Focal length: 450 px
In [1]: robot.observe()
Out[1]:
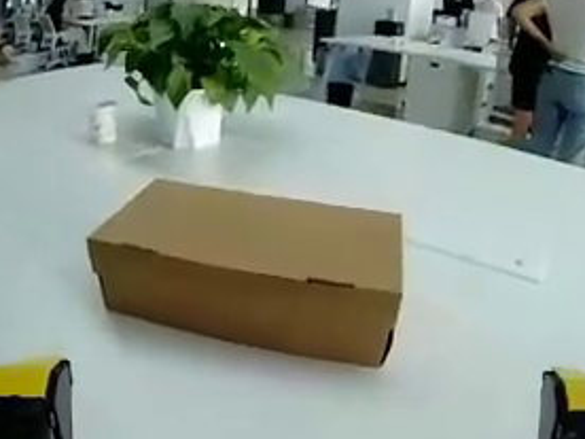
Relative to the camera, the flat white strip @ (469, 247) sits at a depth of 0.62 metres.
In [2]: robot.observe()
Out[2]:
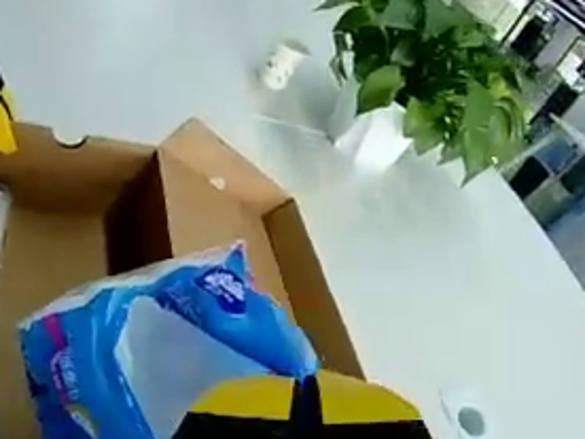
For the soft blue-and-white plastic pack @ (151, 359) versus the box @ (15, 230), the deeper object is the box.
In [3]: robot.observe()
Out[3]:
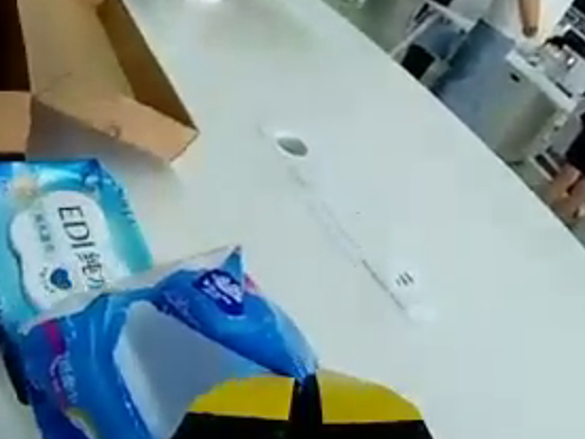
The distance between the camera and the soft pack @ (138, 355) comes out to 0.12 metres.
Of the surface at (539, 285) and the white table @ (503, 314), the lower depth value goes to the white table @ (503, 314).
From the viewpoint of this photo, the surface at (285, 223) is 0.44 metres away.
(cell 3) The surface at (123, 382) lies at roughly 0.12 metres from the camera.
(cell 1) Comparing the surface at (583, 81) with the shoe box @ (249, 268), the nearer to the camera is the shoe box @ (249, 268).
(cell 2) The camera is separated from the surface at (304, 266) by 0.42 metres.
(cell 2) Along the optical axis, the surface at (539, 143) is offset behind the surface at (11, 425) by 3.34 metres.
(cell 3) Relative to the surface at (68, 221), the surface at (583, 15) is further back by 4.63 metres.
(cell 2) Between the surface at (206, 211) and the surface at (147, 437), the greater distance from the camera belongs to the surface at (206, 211).
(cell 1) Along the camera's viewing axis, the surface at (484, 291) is 0.52 metres out.
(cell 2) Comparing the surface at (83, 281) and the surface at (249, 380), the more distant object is the surface at (83, 281).
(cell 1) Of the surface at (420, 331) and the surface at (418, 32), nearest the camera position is the surface at (420, 331).
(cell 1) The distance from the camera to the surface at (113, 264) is 0.42 metres.
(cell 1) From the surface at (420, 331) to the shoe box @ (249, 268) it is 0.20 metres.
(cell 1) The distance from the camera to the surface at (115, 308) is 0.45 metres.
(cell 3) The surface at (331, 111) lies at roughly 0.68 metres from the camera.
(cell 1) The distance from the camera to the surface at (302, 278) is 0.38 metres.
